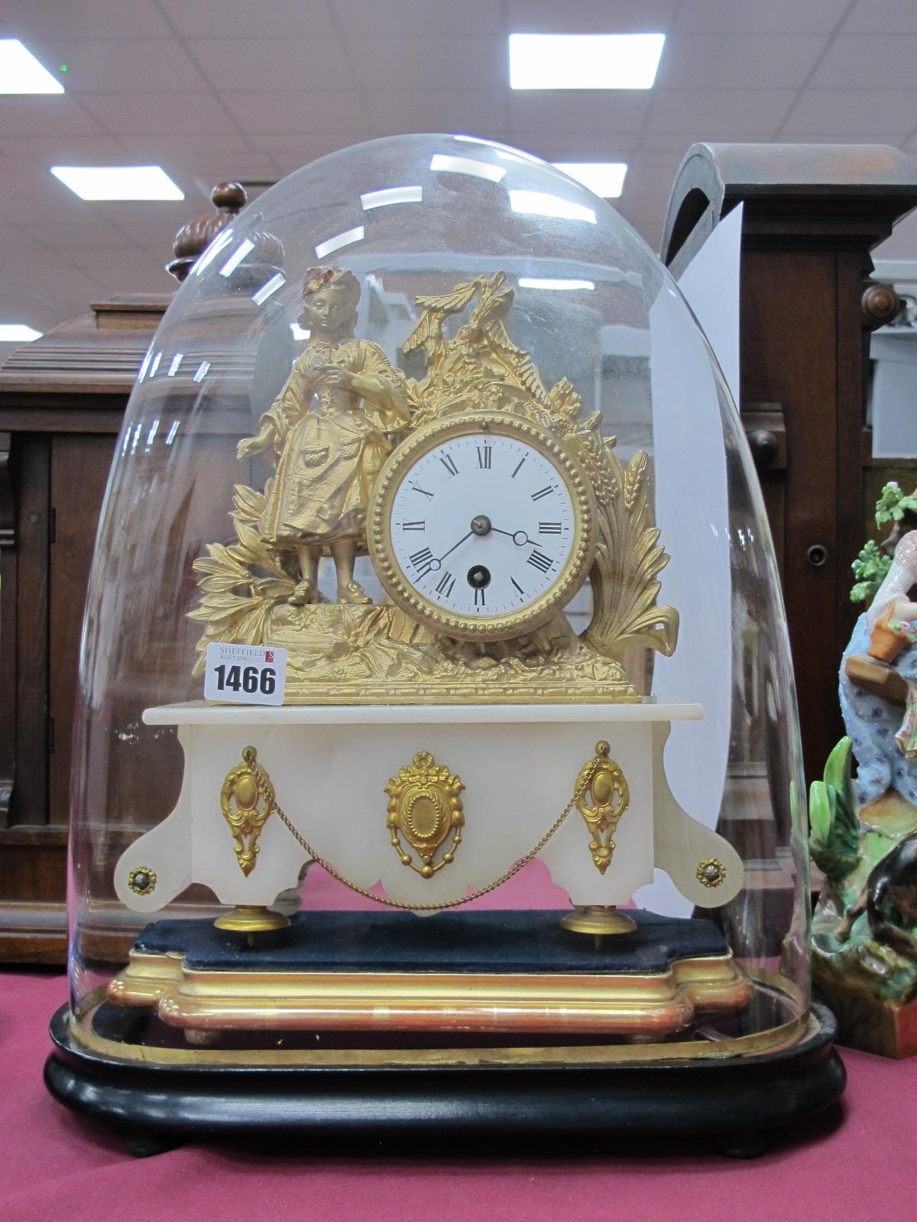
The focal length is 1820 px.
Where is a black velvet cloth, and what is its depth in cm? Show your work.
Location: (440, 944)
Edges: (137, 944), (724, 944)
Size in pixels = 724 - 137 = 587 px
Real size ~ 24.4 cm
Distance = focal length * real size / size in pixels = 1820 * 24.4 / 587 = 75.7 cm
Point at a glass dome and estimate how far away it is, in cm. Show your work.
Location: (422, 671)
Edges: (415, 136), (444, 1052)
Size in pixels = sqrt((444 - 415)**2 + (1052 - 136)**2) = 916 px
Real size ~ 40.0 cm
Distance = focal length * real size / size in pixels = 1820 * 40.0 / 916 = 79.5 cm
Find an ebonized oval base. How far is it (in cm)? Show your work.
Location: (454, 1095)
Edges: (56, 1095), (839, 1095)
Size in pixels = 839 - 56 = 783 px
Real size ~ 29.7 cm
Distance = focal length * real size / size in pixels = 1820 * 29.7 / 783 = 69.0 cm
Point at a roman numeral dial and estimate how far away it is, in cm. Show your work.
Location: (482, 525)
Edges: (379, 476), (584, 577)
Size in pixels = sqrt((584 - 379)**2 + (577 - 476)**2) = 229 px
Real size ~ 9.7 cm
Distance = focal length * real size / size in pixels = 1820 * 9.7 / 229 = 77.1 cm
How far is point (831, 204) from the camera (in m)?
0.968
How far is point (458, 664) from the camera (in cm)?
77.4
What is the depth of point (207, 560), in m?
0.804
